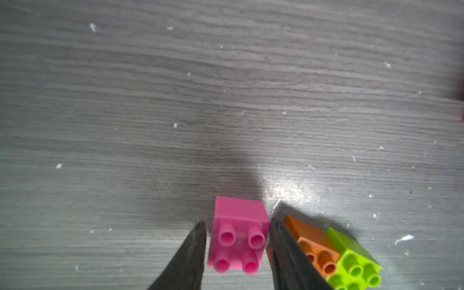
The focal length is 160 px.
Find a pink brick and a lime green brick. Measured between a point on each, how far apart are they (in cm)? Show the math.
Pink brick: at (238, 238), depth ≈ 8.8 cm
Lime green brick: at (351, 260), depth ≈ 9.9 cm
Difference in the image plane ≈ 7.2 cm
Depth difference = 9.9 - 8.8 = 1.1 cm
Straight-line distance = sqrt(difference in the image plane^2 + depth difference^2) = sqrt(7.2^2 + 1.1^2) = 7.3 cm
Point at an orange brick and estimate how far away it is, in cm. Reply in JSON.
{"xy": [314, 240], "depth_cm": 9.8}
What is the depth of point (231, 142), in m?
0.097
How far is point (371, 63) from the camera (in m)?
0.095
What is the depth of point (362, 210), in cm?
11.6
